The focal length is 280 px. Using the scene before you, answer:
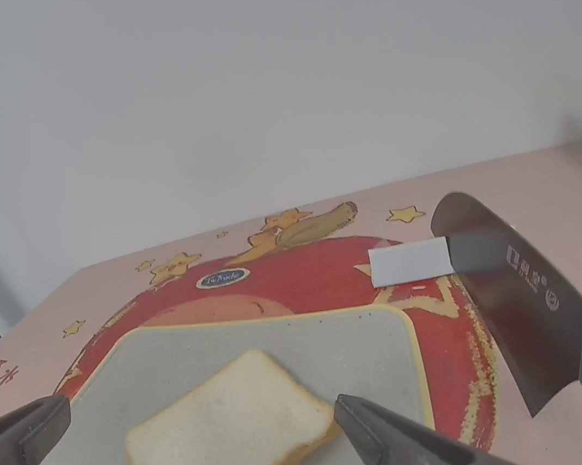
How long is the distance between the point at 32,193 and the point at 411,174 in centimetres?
65.4

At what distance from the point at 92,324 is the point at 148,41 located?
0.371m

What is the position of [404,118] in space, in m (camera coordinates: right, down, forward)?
(0.142, -0.138, 0.342)

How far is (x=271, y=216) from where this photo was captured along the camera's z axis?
384mm

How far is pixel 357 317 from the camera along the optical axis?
0.568 feet

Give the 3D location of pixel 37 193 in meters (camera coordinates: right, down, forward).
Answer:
(-0.480, -0.091, 0.404)

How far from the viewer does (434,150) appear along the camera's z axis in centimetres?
35.2

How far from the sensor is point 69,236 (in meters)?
0.444

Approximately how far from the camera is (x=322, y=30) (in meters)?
0.308

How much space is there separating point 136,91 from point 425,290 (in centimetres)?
40.4

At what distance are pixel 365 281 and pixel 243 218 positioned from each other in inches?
9.66

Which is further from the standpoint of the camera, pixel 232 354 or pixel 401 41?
pixel 401 41

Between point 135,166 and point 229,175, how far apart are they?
15.0 cm

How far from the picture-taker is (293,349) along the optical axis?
163 millimetres

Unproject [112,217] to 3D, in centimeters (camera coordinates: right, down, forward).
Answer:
(-30.2, -3.2, 42.2)

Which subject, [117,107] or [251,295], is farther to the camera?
[117,107]

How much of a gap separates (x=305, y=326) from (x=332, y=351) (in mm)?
28

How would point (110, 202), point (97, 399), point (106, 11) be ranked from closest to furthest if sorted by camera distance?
1. point (97, 399)
2. point (106, 11)
3. point (110, 202)

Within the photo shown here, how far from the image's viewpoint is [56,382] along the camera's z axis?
173 millimetres

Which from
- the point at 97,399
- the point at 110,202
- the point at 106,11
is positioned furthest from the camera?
the point at 110,202

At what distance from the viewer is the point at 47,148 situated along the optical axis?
365mm

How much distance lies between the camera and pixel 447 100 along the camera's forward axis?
1.075 feet
